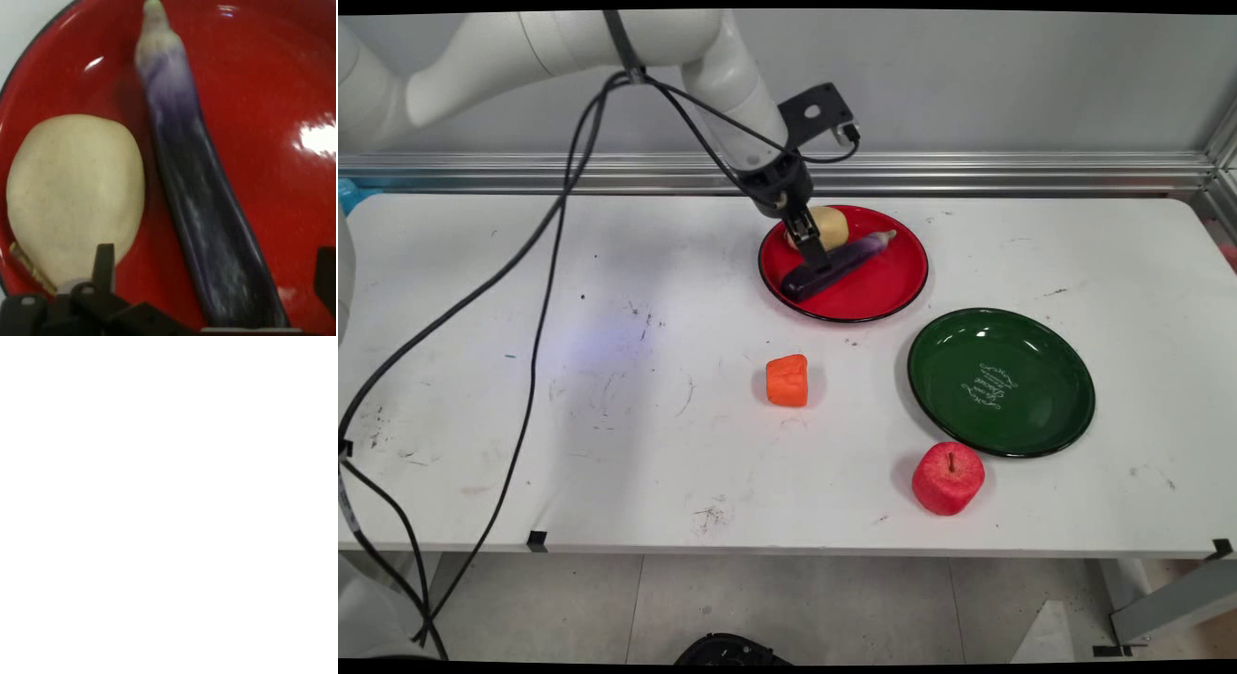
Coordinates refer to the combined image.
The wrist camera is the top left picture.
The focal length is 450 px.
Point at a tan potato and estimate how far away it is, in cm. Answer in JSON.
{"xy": [78, 195], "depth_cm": 21.4}
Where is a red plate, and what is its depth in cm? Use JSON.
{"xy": [302, 87], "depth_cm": 26.5}
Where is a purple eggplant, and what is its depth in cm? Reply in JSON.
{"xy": [197, 169], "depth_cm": 24.6}
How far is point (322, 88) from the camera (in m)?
0.263
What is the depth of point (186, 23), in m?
0.275
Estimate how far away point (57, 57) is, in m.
0.265
